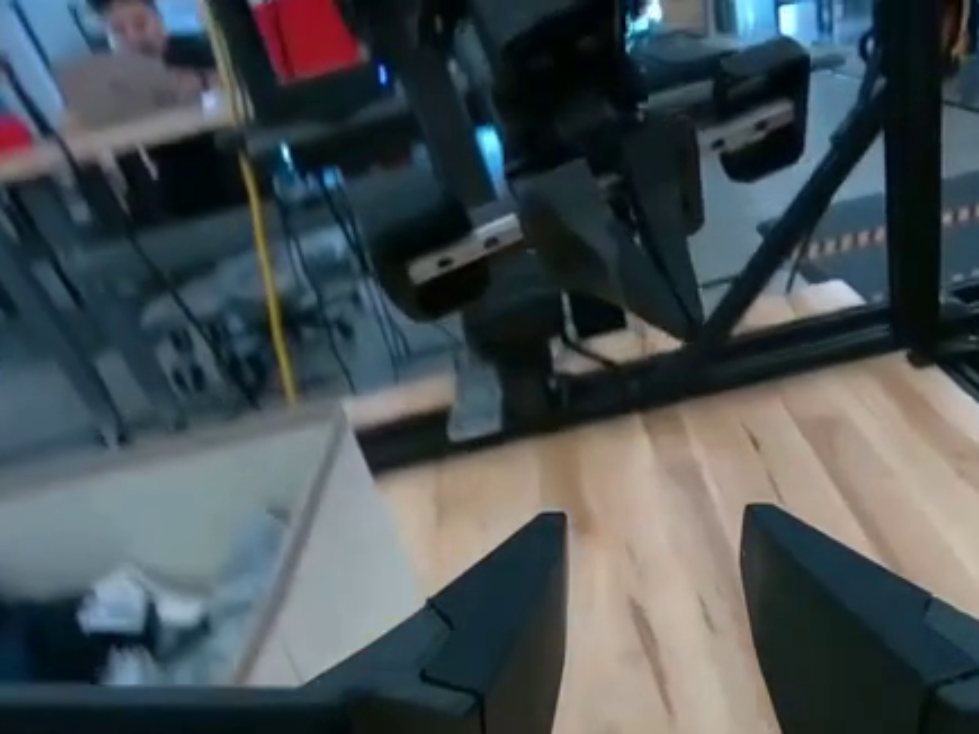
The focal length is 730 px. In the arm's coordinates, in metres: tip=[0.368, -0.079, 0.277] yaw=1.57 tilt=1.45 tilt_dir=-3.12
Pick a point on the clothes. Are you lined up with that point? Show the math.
Clothes: at (32, 620)
Going straight down, the gripper lands: below the image
Error right in the image ≈ -0.331 m
Error up in the image ≈ 0.187 m
Image right, in the arm's axes = (cos(yaw), sin(yaw)) = (cos(1.57), sin(1.57)) = (0.001, 1.000)
Image up, in the arm's axes = (-sin(yaw), cos(yaw)) = (-1.000, 0.001)
Move = error right × image right + error up × image up = -0.331 × (0.001, 1.000) + 0.187 × (-1.000, 0.001) = (-0.187, -0.331) m
Goal = tip + move = (0.368, -0.079) + (-0.187, -0.331) = (0.181, -0.410) m
Distance to move = √((-0.187)² + (-0.331)²) = 0.380 m
Lined up (within 0.02 m)? 0.380 ≥ 0.02, so no
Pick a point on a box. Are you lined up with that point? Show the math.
Box: at (336, 564)
Going straight down, the gripper lands: below the image
Error right in the image ≈ -0.149 m
Error up in the image ≈ 0.159 m
Image right, in the arm's axes = (cos(yaw), sin(yaw)) = (cos(1.57), sin(1.57)) = (0.001, 1.000)
Image up, in the arm's axes = (-sin(yaw), cos(yaw)) = (-1.000, 0.001)
Move = error right × image right + error up × image up = -0.149 × (0.001, 1.000) + 0.159 × (-1.000, 0.001) = (-0.159, -0.149) m
Goal = tip + move = (0.368, -0.079) + (-0.159, -0.149) = (0.209, -0.228) m
Distance to move = √((-0.159)² + (-0.149)²) = 0.218 m
Lined up (within 0.02 m)? 0.218 ≥ 0.02, so no
